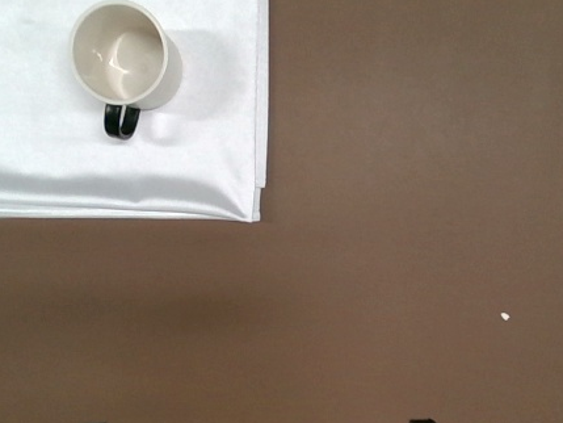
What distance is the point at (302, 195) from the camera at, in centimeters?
It's about 57.0 cm away.
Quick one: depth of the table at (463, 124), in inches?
Somewhere near 21.9 in.
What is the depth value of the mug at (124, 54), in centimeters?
Close to 56.9 cm.
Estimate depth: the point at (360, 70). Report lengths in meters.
The point at (360, 70) sits about 0.557 m away.
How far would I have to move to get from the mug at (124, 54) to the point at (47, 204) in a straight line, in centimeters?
It comes to 18.8 cm.
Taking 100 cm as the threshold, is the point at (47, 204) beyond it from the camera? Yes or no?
no
